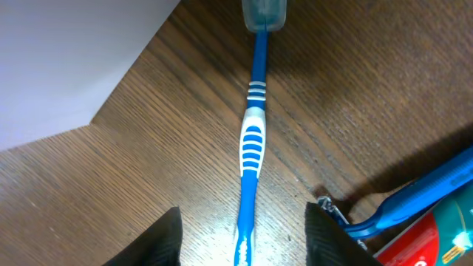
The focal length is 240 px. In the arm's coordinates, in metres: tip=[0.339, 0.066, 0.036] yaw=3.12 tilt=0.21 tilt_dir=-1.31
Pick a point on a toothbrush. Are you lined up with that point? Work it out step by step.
Toothbrush: at (252, 135)
Spot straight below the gripper: (238, 180)
Error right in the image ≈ 0.006 m
Error up in the image ≈ 0.027 m
Image right, in the arm's axes = (cos(yaw), sin(yaw)) = (cos(3.12), sin(3.12)) = (-1.000, 0.022)
Image up, in the arm's axes = (-sin(yaw), cos(yaw)) = (-0.022, -1.000)
Move = error right × image right + error up × image up = 0.006 × (-1.000, 0.022) + 0.027 × (-0.022, -1.000) = (-0.007, -0.027) m
Target = tip + move = (0.339, 0.066) + (-0.007, -0.027) = (0.332, 0.039) m
Distance to move = √((-0.007)² + (-0.027)²) = 0.028 m
Lined up (within 0.02 m)? 0.028 ≥ 0.02, so no
